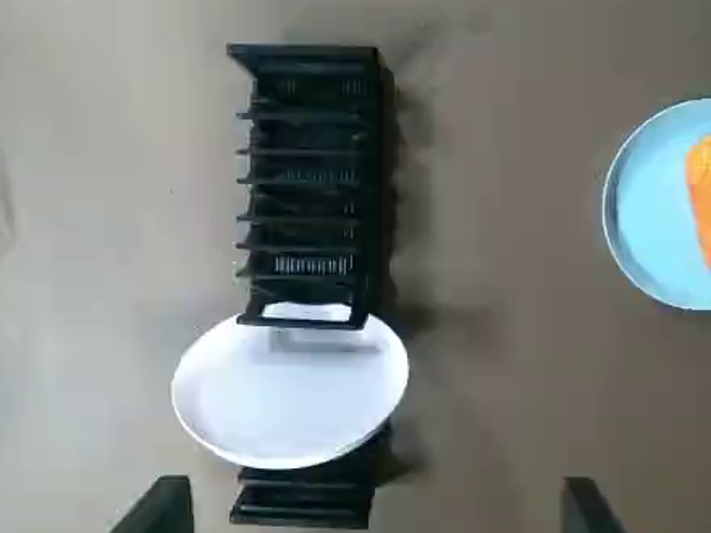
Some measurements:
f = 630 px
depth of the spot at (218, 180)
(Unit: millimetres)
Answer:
587 millimetres
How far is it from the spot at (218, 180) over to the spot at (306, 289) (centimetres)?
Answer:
13.6 centimetres
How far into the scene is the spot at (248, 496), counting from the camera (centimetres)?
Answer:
55.3 centimetres
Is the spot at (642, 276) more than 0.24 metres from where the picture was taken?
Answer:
yes
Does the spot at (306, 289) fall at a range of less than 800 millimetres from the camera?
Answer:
yes
